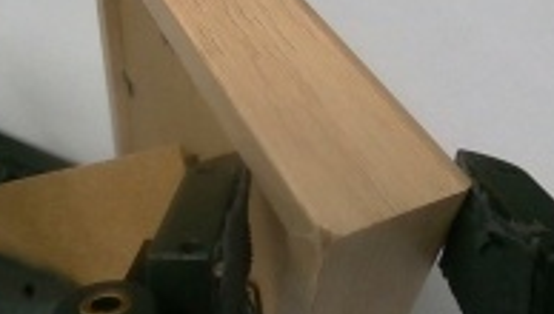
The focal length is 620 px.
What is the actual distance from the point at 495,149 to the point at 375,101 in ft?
0.548

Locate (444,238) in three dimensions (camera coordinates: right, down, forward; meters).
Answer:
(0.025, 0.012, 0.092)

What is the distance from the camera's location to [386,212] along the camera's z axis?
0.081 meters

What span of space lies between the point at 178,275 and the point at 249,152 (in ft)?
0.084

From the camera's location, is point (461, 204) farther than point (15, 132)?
No

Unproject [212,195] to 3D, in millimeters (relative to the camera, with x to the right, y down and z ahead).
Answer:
(-9, 5, 86)

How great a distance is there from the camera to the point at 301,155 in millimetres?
86

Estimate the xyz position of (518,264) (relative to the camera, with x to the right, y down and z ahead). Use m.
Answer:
(0.029, 0.013, 0.074)

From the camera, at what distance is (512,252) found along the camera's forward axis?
0.075 m

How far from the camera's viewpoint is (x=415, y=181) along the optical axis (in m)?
0.085

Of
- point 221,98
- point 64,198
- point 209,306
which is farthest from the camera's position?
point 64,198

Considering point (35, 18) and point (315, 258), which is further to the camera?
point (35, 18)

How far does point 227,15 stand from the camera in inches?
4.26

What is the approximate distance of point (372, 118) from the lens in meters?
0.092

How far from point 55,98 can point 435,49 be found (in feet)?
0.571

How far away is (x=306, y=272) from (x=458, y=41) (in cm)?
23.1

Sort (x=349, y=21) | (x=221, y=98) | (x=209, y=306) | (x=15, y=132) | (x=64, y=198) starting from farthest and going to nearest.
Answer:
(x=349, y=21) → (x=15, y=132) → (x=64, y=198) → (x=221, y=98) → (x=209, y=306)

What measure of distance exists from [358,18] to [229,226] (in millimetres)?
242

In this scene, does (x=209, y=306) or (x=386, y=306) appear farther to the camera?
(x=386, y=306)

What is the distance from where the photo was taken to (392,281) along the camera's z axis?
9.2 cm

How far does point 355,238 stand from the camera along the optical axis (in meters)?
0.079

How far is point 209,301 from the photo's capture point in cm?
7.1
